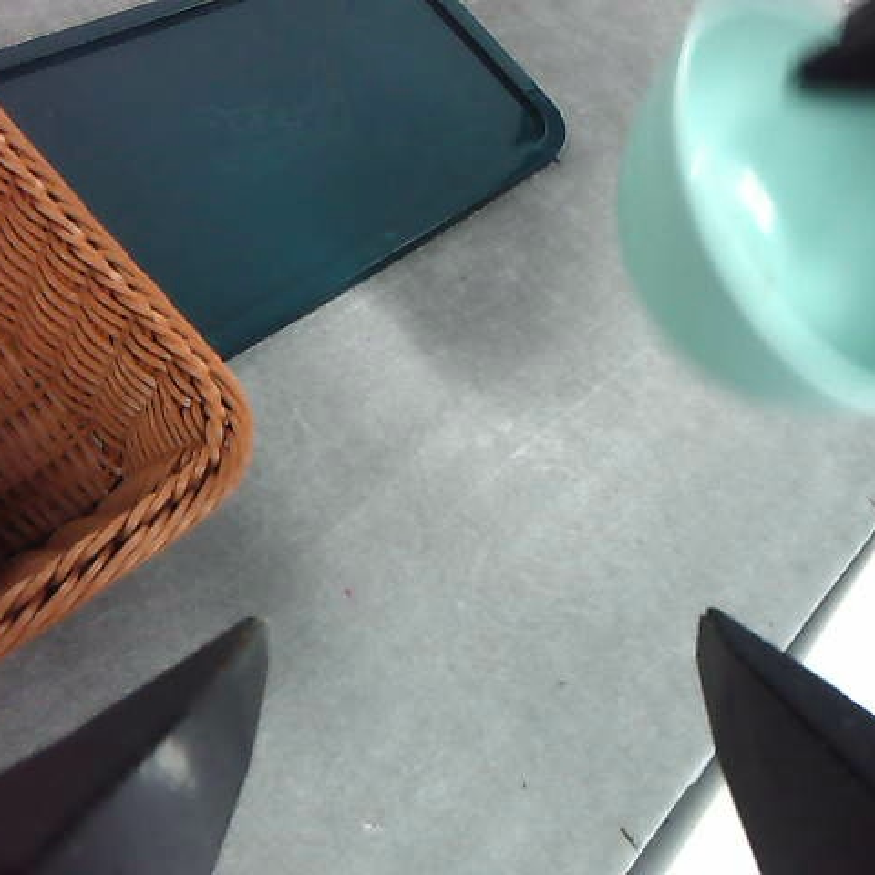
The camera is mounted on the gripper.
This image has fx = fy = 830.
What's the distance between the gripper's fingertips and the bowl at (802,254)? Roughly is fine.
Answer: approximately 22 centimetres
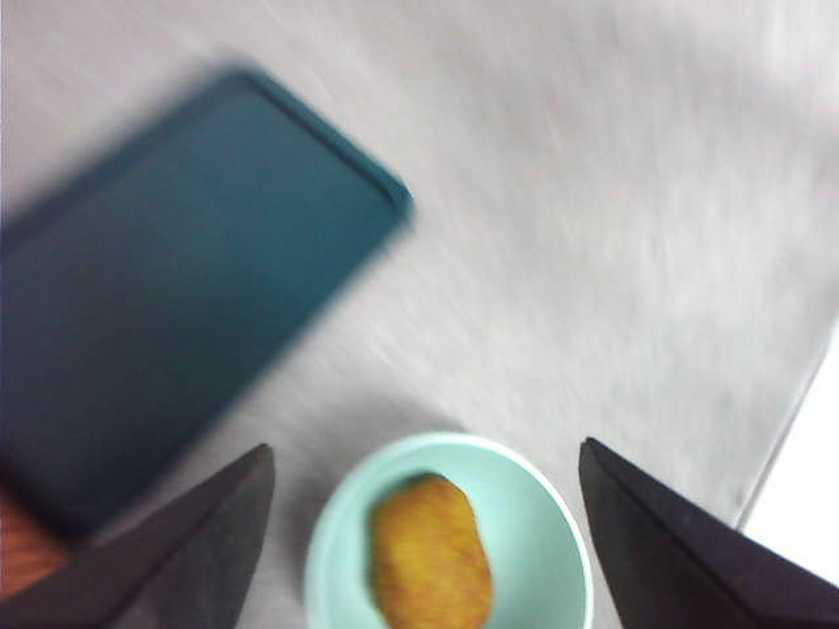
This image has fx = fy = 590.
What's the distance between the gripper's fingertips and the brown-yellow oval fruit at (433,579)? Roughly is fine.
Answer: approximately 16 centimetres
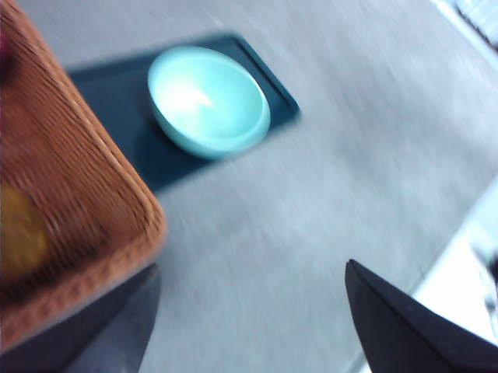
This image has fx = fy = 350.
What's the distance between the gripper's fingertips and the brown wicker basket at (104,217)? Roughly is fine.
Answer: approximately 22 centimetres
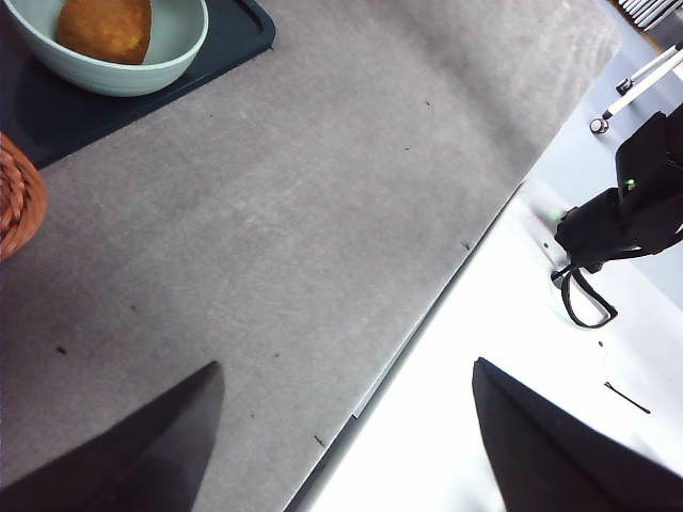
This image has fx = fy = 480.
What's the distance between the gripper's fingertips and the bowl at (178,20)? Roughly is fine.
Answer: approximately 33 centimetres
